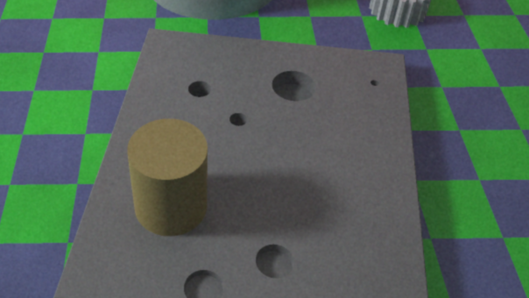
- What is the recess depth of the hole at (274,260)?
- around 0.2 inches
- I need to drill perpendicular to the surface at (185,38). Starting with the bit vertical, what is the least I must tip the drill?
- around 0°
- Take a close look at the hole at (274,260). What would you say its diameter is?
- around 0.6 inches
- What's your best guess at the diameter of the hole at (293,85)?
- around 0.8 inches
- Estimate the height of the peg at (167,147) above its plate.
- around 1.4 inches
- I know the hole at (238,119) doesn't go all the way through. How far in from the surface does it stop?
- around 0.3 inches
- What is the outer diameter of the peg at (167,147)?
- around 1.1 inches
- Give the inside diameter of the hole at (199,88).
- around 0.4 inches
